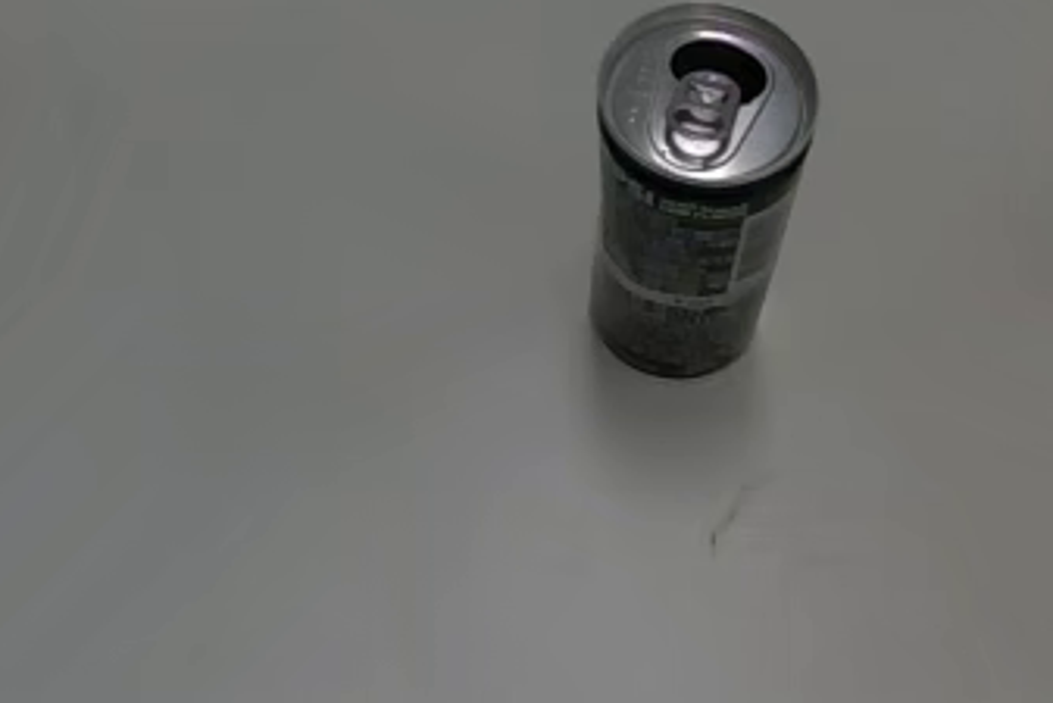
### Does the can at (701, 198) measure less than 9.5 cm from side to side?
yep

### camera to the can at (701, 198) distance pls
~11.0 in

